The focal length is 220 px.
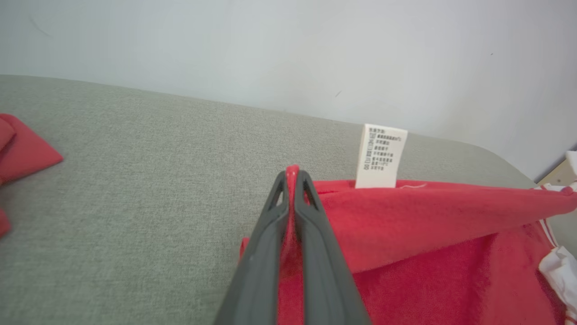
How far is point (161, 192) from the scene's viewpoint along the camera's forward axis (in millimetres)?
160

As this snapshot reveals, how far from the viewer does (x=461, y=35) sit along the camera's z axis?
478mm

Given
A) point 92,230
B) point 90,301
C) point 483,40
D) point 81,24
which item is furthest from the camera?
point 483,40

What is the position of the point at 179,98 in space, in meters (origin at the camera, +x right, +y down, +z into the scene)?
(-0.144, -0.080, 0.300)

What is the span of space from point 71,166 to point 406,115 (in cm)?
66.3

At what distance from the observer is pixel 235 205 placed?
0.551 ft

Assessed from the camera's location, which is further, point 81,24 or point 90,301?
point 81,24

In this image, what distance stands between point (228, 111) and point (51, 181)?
19.2 centimetres

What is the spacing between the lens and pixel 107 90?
0.880ft

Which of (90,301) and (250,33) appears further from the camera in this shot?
(250,33)

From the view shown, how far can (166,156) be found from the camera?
0.19 meters

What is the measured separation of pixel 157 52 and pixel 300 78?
0.891 feet

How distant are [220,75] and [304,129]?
0.23m

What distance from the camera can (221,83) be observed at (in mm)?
439

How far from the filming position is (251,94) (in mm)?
466

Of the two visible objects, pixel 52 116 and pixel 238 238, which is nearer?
pixel 238 238

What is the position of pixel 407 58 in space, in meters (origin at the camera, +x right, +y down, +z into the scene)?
(0.278, -0.224, 0.489)

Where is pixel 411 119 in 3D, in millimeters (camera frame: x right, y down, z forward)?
(350, -104, 602)

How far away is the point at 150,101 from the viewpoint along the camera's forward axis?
0.868ft

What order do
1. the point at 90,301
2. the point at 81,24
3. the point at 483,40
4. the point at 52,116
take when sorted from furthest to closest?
1. the point at 483,40
2. the point at 81,24
3. the point at 52,116
4. the point at 90,301

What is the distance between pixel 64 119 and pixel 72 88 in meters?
0.09

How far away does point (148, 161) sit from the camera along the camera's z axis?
0.586ft

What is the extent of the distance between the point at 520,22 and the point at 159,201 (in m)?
0.82
